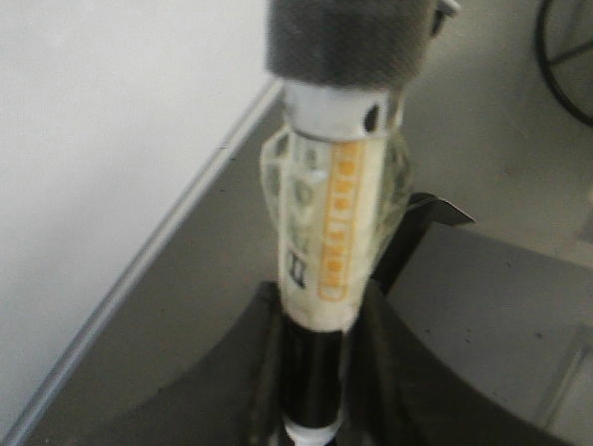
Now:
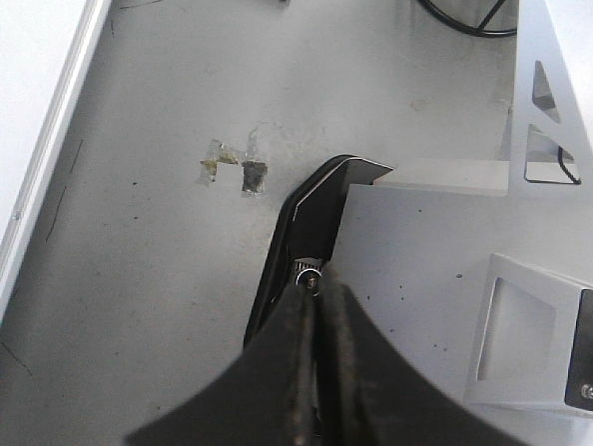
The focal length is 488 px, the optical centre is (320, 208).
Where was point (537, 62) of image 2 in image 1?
out of view
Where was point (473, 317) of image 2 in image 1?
[546, 378]
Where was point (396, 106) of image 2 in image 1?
[492, 165]
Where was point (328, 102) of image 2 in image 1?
[430, 140]
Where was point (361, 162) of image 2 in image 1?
[447, 206]
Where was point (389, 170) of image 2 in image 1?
[470, 221]
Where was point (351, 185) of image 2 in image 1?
[434, 223]
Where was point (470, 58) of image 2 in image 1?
[576, 144]
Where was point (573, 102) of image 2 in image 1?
out of view
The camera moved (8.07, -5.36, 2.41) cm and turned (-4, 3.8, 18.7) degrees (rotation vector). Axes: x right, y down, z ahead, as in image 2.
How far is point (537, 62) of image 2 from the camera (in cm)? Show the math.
Match in image 1: out of view, so can't triangulate
Depth by eye ~ 38.5 cm
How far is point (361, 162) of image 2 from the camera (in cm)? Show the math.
Match in image 1: (447, 206)
Lens distortion: small
Without the rotation = (447, 206) rotated by (4, -3.8, -18.7) degrees = (401, 138)
Parallax in x = 401 - 361 = 40 px
Pixels from centre = 401 - 320 = 81 px
Depth = (focal length * move right - pixels from centre * move ahead) / parallax = (488 * 8.07 - 81 * 2.41) / 40 = (3938.16 - 195.21) / 40 = 3742.95 / 40 = 93.6 cm
